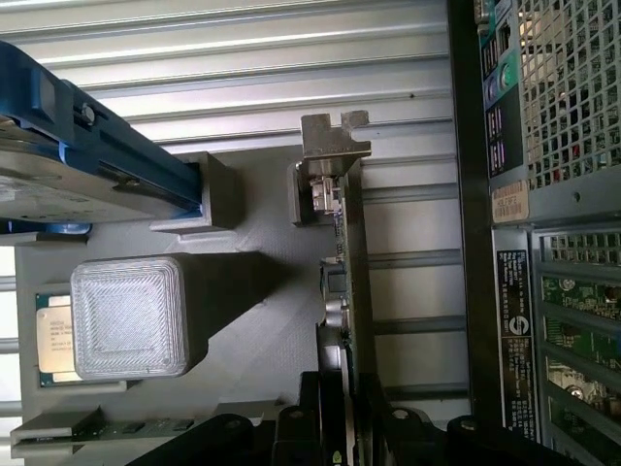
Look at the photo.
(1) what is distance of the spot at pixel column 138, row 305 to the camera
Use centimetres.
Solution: Looks like 8.7 centimetres.
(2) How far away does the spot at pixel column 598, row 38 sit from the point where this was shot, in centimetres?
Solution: Approximately 12.1 centimetres.
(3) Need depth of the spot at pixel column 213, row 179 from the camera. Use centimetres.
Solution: Around 19.7 centimetres.
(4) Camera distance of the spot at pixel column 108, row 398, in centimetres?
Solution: Approximately 22.9 centimetres.
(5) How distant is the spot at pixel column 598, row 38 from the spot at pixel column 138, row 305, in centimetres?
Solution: Estimated: 15.7 centimetres.
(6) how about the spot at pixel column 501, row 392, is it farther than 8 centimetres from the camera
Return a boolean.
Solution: true
